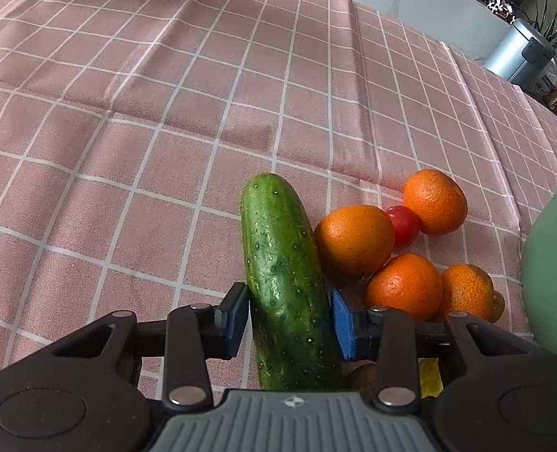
### Where along the depth axis is point (122, 132), counting from the camera in metres?
0.203 meters

### Depth to point (156, 149), please. Measure in metres.
0.205 meters

### What's the z-distance of point (523, 247) from the camera in metres?
0.249 meters

### I'd like to know the distance between point (523, 247) and point (156, 149). Measure in metres.
0.291 meters

### From the viewpoint of this shot, is point (259, 163) under 0.089 meters away?
no

